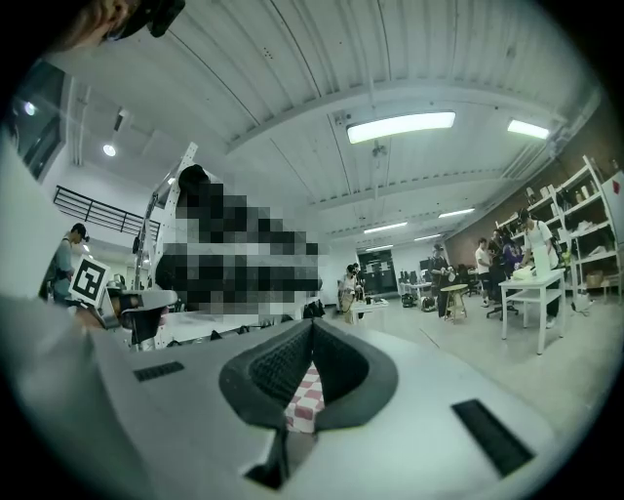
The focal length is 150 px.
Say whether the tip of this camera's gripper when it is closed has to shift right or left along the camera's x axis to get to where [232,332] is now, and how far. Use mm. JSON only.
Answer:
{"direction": "left", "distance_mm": 441}

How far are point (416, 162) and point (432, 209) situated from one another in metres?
2.398

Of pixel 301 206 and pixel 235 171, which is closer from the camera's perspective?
pixel 235 171

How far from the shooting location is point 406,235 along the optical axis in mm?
4531

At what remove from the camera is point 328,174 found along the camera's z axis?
2260 millimetres

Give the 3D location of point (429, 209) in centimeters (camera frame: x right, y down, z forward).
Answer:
(343.8, -111.6, 351.0)

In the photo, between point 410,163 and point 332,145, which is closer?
point 332,145

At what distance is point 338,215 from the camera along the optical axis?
371.4 cm

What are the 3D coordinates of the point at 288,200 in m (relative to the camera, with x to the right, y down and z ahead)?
(-0.460, -0.954, 2.868)

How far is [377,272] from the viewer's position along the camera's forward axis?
16.003ft

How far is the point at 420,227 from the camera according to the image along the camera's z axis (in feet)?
13.937

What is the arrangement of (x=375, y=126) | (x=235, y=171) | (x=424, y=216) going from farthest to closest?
(x=424, y=216)
(x=235, y=171)
(x=375, y=126)

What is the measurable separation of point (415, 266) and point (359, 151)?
13.937 ft

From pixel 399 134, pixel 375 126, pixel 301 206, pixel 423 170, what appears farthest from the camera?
pixel 301 206

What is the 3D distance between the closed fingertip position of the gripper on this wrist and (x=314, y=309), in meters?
1.819

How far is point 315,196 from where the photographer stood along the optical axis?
9.396 ft

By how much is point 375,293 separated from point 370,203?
3194 mm

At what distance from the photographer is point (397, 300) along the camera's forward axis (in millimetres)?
4521

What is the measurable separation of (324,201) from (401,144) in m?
1.775

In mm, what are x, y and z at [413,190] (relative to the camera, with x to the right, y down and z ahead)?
(2006, -1111, 2415)

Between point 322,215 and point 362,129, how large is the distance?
8.320 ft

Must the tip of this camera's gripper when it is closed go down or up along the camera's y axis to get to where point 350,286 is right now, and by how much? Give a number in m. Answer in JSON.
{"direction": "down", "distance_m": 0.766}

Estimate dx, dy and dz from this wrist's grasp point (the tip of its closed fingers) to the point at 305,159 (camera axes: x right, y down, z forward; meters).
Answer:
(-0.068, -1.317, 1.812)

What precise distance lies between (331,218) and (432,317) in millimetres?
3550

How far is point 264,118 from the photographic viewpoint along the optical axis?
1245mm

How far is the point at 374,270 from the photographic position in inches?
193.82

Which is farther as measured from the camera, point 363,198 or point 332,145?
point 363,198
